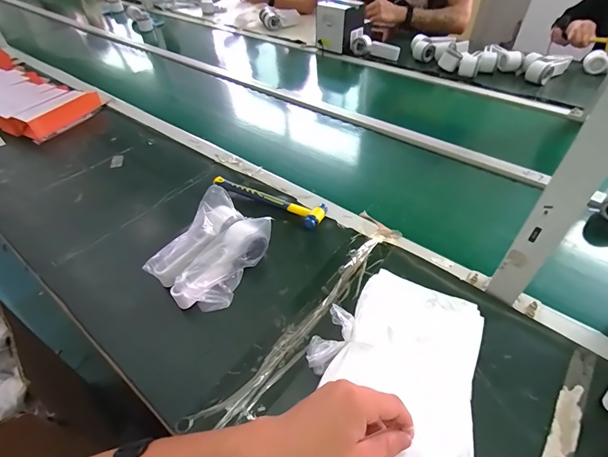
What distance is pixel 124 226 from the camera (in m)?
0.649

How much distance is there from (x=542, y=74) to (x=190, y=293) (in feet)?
3.754

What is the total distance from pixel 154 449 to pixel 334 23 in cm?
129.1

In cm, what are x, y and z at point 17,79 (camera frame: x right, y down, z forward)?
(-87.2, -45.2, 103.8)

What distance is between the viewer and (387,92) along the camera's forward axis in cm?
167.7

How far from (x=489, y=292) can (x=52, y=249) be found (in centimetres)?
73.7

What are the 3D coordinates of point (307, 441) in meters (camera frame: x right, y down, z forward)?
(0.003, 0.172, 0.276)

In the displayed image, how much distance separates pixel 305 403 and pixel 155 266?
1.060 feet

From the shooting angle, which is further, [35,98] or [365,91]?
[365,91]

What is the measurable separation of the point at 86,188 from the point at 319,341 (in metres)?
0.608

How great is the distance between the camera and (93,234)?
633 millimetres

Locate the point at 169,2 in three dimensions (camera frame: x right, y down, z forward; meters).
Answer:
(-0.701, -1.182, 1.785)

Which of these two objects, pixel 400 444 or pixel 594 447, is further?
pixel 594 447

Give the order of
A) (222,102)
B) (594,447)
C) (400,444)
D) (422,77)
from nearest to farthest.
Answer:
(400,444), (594,447), (422,77), (222,102)

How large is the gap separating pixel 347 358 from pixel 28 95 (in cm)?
112.8

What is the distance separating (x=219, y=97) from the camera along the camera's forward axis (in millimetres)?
1664

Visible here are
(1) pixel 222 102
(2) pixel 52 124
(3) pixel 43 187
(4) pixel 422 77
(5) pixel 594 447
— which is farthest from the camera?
(1) pixel 222 102

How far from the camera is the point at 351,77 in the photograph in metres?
1.299

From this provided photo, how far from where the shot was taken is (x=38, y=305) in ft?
4.535

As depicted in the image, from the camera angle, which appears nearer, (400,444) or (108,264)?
(400,444)

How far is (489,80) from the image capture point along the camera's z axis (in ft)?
3.594

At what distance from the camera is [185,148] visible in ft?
2.775

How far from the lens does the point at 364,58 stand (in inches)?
48.57
